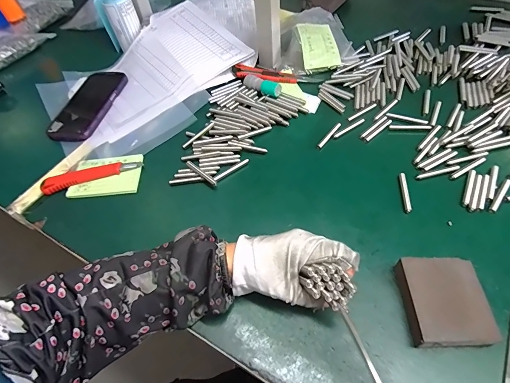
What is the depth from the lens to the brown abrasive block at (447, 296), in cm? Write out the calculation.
Edge pixels: (397, 262), (501, 339)
True size parallel to the image plane ≈ 12.7 cm
Size in the image = sqrt((501 - 397)^2 + (339 - 262)^2) = 129 px
Focal length ≈ 320 px
Distance = focal length * true size / size in the image = 320 * 12.7 / 129 = 31.5 cm
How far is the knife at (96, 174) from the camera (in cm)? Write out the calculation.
Edge pixels: (42, 193), (142, 162)
True size parallel to the image plane ≈ 14.9 cm
Size in the image = sqrt((142 - 42)^2 + (193 - 162)^2) = 105 px
Distance = focal length * true size / size in the image = 320 * 14.9 / 105 = 45.4 cm
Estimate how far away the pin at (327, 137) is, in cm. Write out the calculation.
Edge pixels: (340, 123), (318, 148)
True size parallel to the image plane ≈ 5.0 cm
Size in the image = sqrt((340 - 318)^2 + (148 - 123)^2) = 33 px
Distance = focal length * true size / size in the image = 320 * 5.0 / 33 = 48.5 cm
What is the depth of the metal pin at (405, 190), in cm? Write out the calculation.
Edge pixels: (401, 172), (408, 213)
True size parallel to the image plane ≈ 5.3 cm
Size in the image = sqrt((408 - 401)^2 + (213 - 172)^2) = 42 px
Distance = focal length * true size / size in the image = 320 * 5.3 / 42 = 40.4 cm
